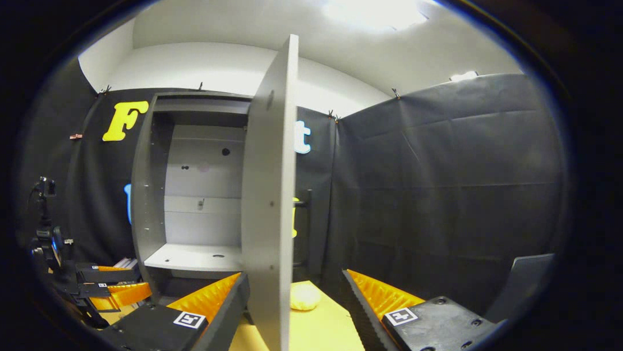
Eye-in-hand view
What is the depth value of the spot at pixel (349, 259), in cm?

about 99 cm

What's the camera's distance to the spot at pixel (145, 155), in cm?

about 39 cm

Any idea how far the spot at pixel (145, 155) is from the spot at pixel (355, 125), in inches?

about 46 in

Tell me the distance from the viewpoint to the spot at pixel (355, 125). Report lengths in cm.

about 117 cm

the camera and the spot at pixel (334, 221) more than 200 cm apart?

no

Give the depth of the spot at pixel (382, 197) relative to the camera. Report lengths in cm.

about 92 cm

